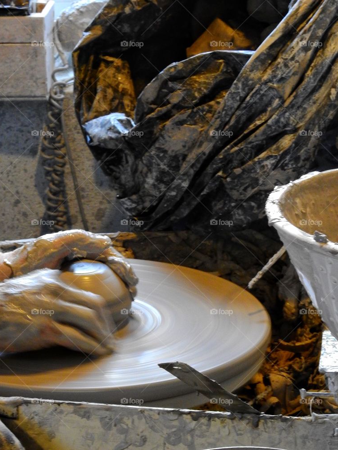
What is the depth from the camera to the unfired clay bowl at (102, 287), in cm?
298.7
